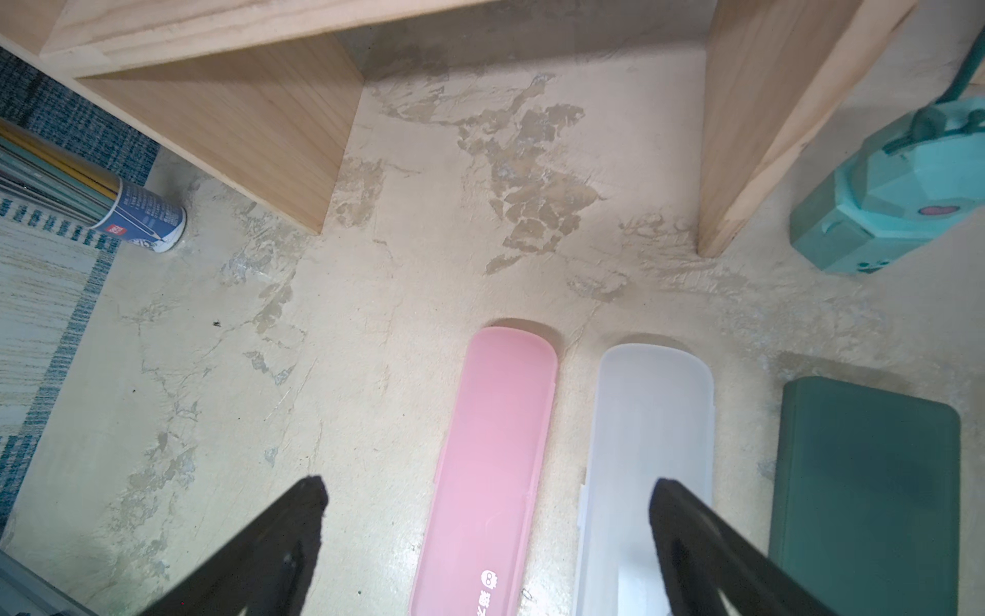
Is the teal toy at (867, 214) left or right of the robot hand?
Right.
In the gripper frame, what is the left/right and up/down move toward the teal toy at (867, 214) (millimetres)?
Right: 212 mm, up: 44 mm.
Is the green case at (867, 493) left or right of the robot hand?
Right.
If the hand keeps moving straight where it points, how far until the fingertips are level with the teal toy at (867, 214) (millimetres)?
About 134 mm.
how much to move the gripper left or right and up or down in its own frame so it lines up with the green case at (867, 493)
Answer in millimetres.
Right: 213 mm, down: 87 mm.
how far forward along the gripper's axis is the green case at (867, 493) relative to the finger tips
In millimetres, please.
About 69 mm.
